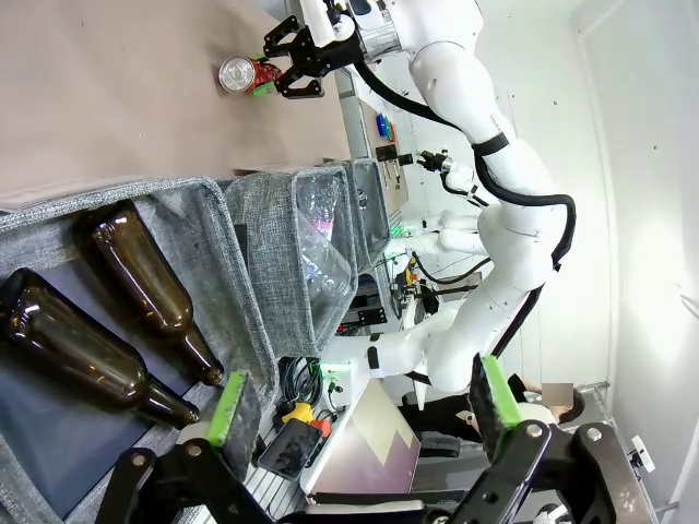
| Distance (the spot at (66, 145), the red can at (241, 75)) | 0.28 m. |
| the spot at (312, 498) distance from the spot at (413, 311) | 1.84 m. |
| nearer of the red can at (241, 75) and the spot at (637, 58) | The red can at (241, 75). |
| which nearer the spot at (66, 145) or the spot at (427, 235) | The spot at (66, 145). |
